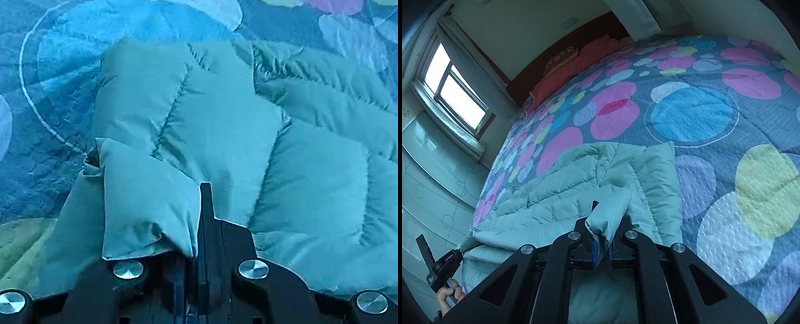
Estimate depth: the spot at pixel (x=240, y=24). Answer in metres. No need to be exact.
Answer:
0.29
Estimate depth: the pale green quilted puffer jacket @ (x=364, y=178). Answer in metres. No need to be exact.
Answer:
0.18
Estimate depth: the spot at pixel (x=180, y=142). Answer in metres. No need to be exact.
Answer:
0.16
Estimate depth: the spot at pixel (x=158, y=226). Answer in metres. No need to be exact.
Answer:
0.10
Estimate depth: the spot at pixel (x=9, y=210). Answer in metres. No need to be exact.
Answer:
0.16
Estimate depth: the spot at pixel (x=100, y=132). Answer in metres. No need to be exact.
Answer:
0.15
